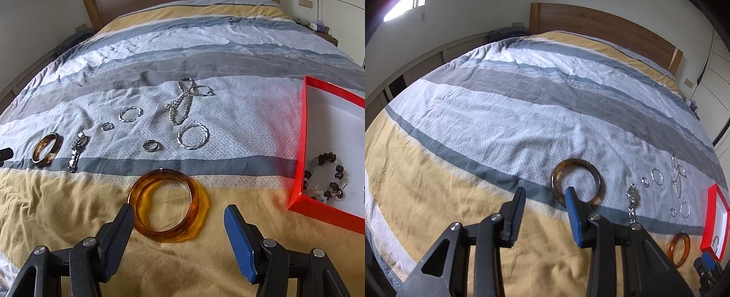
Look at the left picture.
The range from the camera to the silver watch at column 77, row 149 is 24.9cm.
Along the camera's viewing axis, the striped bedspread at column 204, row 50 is 44.0cm out.
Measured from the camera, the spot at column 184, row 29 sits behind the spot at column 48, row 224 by 53.1cm.
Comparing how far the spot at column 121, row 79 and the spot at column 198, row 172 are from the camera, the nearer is the spot at column 198, row 172.
